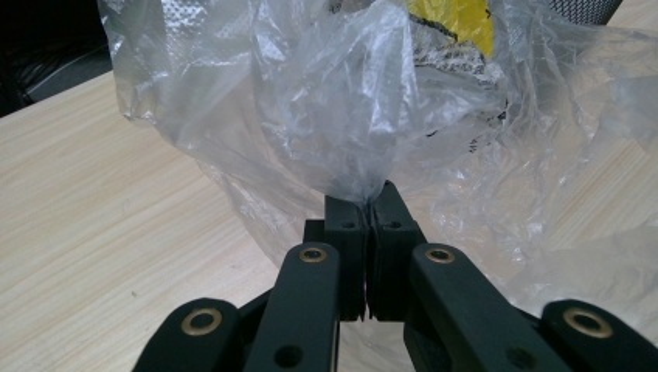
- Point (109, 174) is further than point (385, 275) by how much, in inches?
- 8.6 inches
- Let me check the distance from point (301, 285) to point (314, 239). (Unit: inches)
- 1.0 inches
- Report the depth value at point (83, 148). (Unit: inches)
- 12.7 inches
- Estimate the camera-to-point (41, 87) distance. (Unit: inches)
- 58.1 inches
